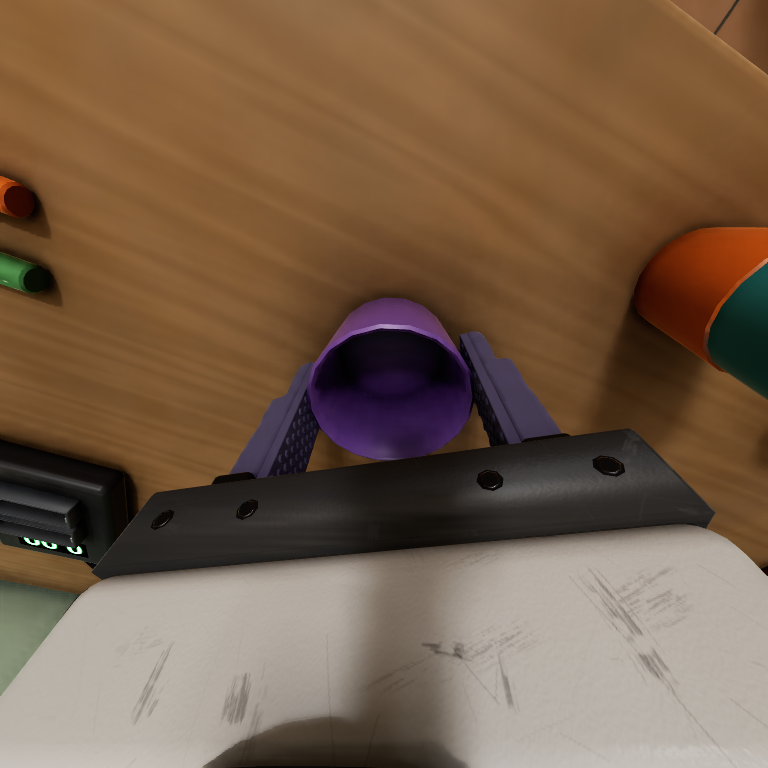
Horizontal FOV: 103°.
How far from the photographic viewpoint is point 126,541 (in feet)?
0.211

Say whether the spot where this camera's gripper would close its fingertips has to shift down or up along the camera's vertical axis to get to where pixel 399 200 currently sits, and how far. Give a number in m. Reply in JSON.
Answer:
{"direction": "up", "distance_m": 0.069}

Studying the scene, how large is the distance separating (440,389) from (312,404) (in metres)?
0.068

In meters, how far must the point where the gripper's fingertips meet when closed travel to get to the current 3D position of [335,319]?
0.038

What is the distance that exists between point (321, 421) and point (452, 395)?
62 millimetres

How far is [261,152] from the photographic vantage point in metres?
0.121

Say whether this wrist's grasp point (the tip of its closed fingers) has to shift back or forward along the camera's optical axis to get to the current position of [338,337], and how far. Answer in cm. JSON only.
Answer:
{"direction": "back", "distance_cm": 3.7}

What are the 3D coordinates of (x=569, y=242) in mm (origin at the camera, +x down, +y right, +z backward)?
(-64, 83, -136)

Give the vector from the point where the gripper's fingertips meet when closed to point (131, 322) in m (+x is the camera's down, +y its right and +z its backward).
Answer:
(-0.024, -0.139, -0.010)

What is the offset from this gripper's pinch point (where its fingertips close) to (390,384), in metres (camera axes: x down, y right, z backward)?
(0.010, 0.000, -0.020)

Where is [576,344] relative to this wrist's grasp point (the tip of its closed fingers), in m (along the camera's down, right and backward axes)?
(-0.012, 0.100, -0.010)

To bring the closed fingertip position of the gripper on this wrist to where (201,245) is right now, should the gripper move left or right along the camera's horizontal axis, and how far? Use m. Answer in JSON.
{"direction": "left", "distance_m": 0.088}

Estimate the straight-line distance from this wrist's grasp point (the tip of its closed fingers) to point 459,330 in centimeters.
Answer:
4.2

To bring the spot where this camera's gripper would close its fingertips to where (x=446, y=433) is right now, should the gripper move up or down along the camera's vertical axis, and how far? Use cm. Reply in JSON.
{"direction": "down", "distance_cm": 3.2}

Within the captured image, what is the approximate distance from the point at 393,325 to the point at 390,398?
75 mm

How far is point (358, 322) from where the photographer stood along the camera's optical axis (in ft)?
0.389

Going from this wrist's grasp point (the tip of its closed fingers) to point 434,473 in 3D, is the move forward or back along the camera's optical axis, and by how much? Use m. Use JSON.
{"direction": "back", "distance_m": 0.091}

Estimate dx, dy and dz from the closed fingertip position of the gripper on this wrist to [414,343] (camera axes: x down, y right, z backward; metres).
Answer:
(-0.012, 0.013, -0.006)

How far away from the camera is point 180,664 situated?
0.140 feet

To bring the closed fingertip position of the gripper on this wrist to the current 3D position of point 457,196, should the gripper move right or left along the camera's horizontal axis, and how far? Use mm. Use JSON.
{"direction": "right", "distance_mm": 28}
